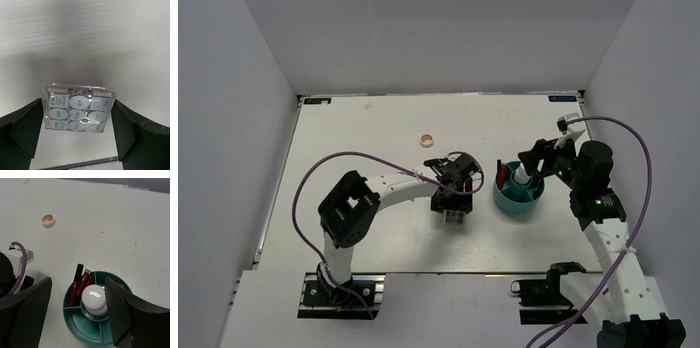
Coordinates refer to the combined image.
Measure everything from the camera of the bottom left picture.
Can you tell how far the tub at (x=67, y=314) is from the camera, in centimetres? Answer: 30.1cm
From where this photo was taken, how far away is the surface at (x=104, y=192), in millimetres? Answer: 534mm
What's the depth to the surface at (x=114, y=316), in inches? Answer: 4.2in
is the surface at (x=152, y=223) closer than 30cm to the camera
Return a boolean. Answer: False
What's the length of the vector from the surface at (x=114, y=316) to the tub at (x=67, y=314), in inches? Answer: 8.5in
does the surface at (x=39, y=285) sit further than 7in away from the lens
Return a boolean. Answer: False
